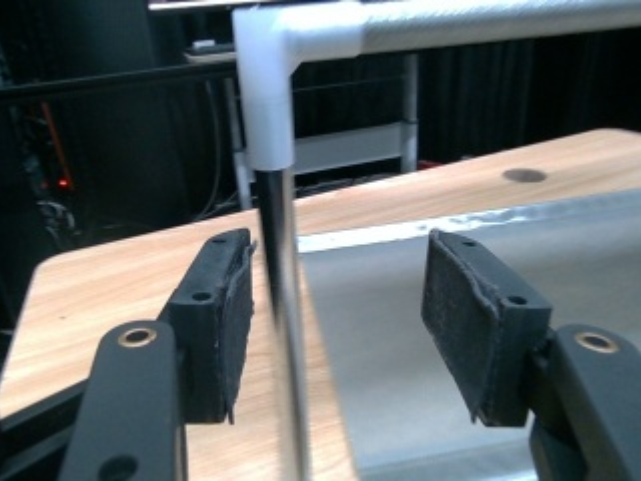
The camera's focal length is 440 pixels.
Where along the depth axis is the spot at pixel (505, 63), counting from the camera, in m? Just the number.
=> 2.114
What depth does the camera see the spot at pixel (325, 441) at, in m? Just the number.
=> 0.228
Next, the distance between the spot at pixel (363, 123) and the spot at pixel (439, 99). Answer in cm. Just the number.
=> 51.9
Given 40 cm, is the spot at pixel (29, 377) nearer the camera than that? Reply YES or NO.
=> YES
